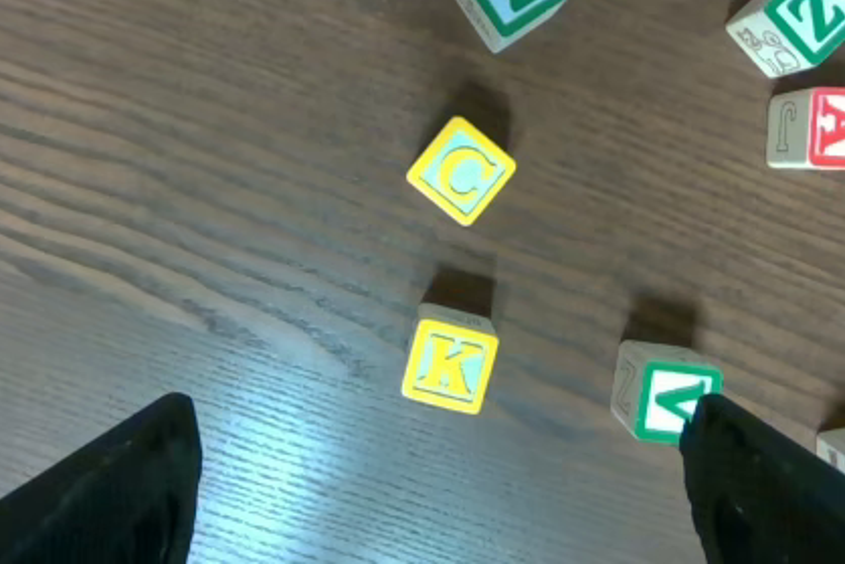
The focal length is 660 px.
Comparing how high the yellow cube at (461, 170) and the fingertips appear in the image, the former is higher.
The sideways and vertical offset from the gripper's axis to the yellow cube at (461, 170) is 1cm to the right and 2cm down.
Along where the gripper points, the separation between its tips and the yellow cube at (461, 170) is 15cm.
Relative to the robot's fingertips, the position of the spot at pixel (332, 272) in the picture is higher.
